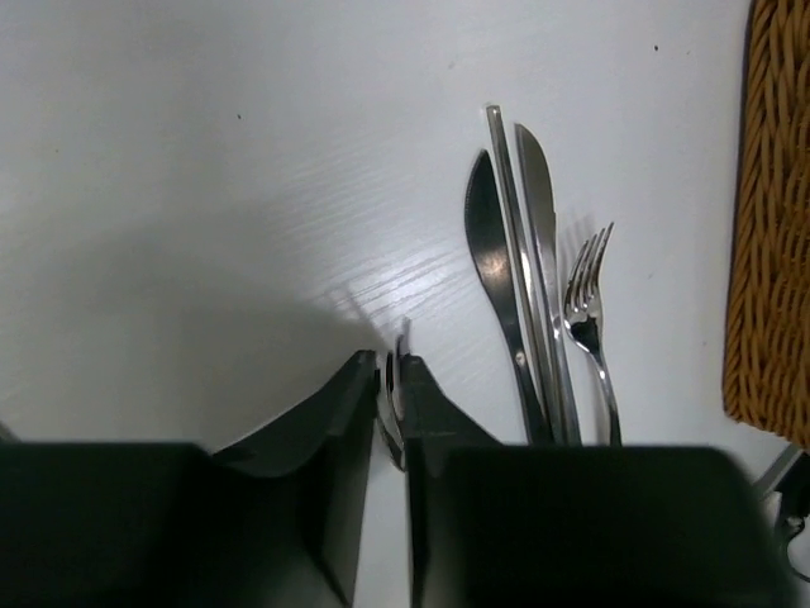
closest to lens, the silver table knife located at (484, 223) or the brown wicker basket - the silver table knife
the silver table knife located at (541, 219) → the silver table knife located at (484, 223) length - 28 millimetres
